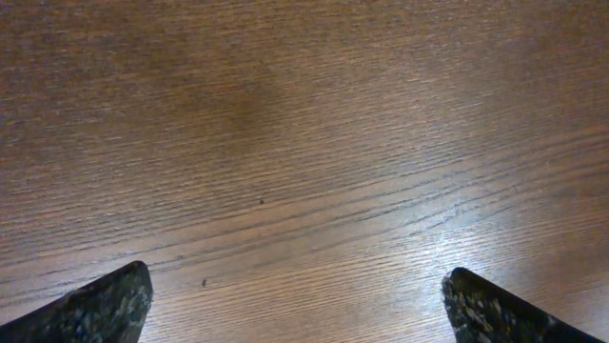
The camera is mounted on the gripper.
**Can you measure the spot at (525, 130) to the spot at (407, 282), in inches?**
4.0 in

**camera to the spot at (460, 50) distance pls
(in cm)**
14.6 cm

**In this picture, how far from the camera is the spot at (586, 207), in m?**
0.179 m

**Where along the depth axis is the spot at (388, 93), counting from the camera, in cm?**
14.5 cm

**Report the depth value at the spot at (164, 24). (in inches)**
4.9 in

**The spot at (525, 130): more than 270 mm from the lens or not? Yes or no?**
no

